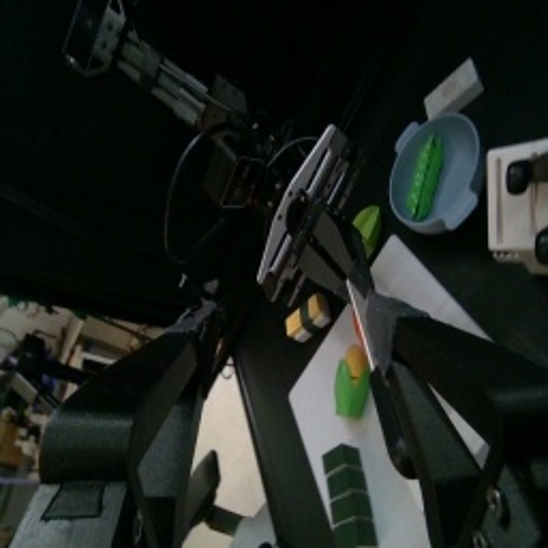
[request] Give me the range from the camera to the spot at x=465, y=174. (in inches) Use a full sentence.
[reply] From the lens, the spot at x=465, y=174 is about 18.1 inches away.
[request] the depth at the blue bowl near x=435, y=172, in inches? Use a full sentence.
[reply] The blue bowl near x=435, y=172 appears at a camera distance of 19.0 inches.
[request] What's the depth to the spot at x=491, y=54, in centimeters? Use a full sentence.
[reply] The range from the camera to the spot at x=491, y=54 is 48.9 centimeters.
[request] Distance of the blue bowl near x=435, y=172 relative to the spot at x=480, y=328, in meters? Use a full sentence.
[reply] The vector from the spot at x=480, y=328 to the blue bowl near x=435, y=172 has a length of 0.182 meters.
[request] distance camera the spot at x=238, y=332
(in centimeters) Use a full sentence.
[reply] The spot at x=238, y=332 sits 82.2 centimeters from the camera.
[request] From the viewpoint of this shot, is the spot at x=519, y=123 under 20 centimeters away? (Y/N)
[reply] N
